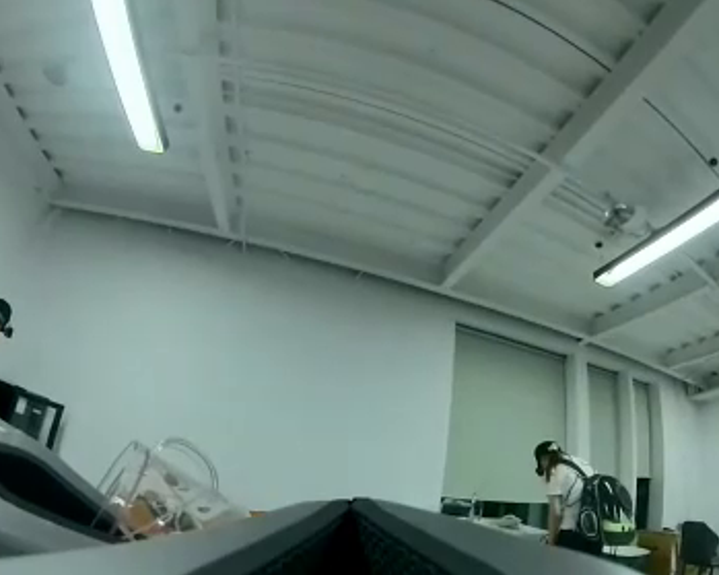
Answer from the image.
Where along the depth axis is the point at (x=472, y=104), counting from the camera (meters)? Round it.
1.5 m

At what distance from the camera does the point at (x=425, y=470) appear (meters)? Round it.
2.1 m

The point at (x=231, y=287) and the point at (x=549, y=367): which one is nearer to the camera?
the point at (x=231, y=287)

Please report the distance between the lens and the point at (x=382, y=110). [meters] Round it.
1.7 m

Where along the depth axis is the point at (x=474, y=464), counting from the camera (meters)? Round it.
2.3 m

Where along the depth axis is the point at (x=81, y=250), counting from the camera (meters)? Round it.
2.3 m

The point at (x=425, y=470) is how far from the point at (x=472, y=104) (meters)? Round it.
2.4 m

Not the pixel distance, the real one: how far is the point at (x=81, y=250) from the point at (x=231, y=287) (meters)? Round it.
1.6 m

